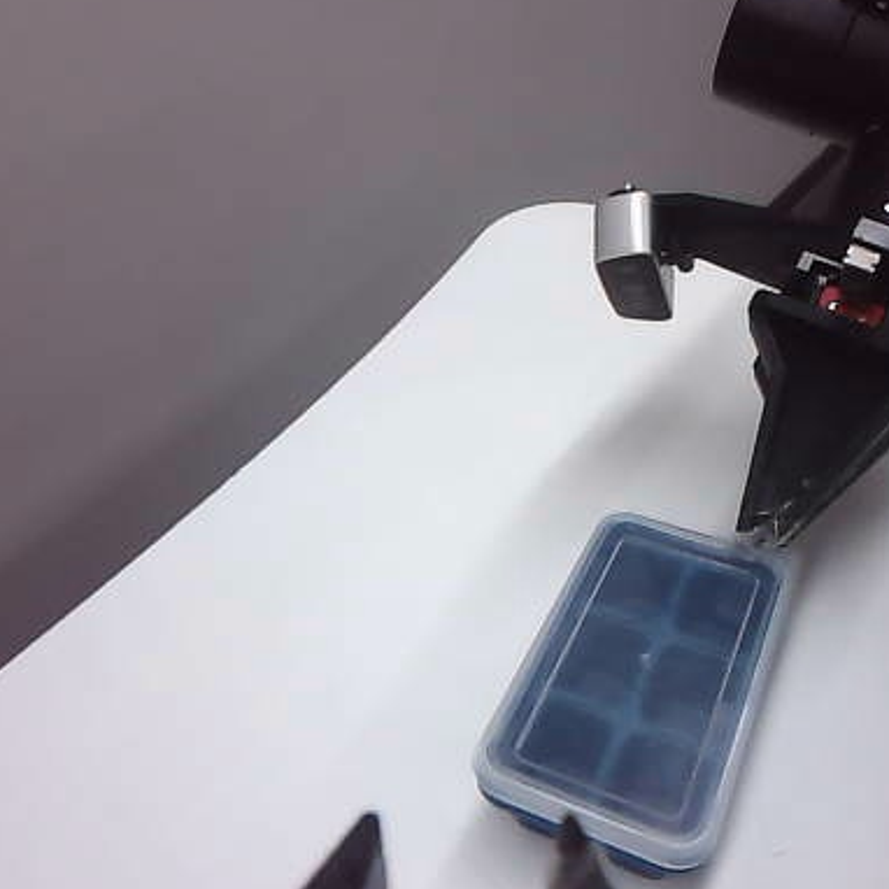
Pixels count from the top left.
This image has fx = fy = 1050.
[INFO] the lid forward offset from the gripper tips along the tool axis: 15.9 centimeters
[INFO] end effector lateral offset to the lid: 2.2 centimeters to the right
